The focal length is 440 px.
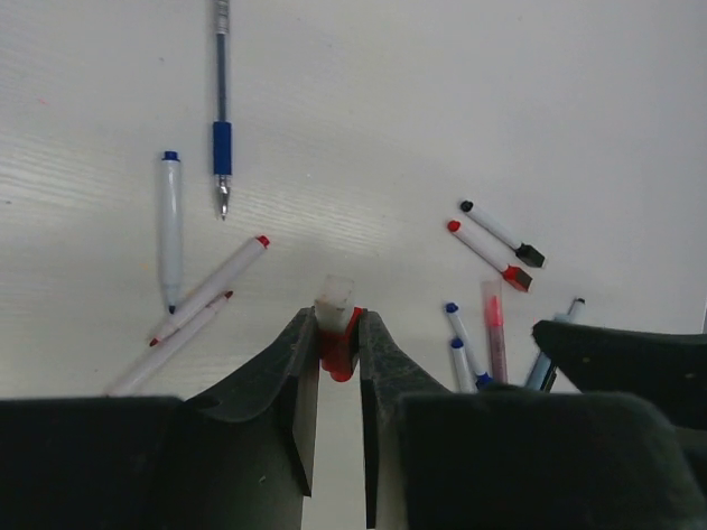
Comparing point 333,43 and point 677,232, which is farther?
point 677,232

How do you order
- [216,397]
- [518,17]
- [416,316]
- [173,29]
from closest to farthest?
[216,397]
[173,29]
[416,316]
[518,17]

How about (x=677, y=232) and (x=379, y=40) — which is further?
(x=677, y=232)

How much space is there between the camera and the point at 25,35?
20.2 centimetres

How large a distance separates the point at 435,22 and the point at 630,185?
30.0 cm

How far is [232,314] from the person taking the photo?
0.862ft

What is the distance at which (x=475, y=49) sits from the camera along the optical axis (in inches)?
13.51

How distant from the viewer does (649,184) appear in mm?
493

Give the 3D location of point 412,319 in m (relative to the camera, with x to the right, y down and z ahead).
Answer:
(0.045, 0.042, 0.333)

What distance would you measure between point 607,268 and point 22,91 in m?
0.506

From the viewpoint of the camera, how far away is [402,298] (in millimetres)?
327

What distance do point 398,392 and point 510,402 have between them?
4.6 centimetres

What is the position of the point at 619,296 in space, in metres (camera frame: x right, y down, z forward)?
(0.295, 0.035, 0.480)

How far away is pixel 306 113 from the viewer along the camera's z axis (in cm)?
27.6

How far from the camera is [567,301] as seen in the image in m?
0.432

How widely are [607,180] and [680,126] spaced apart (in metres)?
0.166

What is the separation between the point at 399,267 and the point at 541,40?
244 millimetres

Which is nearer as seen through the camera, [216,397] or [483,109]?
[216,397]

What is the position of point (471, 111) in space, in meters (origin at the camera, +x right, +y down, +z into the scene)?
(0.093, -0.121, 0.346)

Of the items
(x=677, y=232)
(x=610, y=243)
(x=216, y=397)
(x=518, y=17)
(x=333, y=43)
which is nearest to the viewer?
(x=216, y=397)

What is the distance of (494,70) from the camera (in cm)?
35.5

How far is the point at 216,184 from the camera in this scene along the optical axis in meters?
0.251
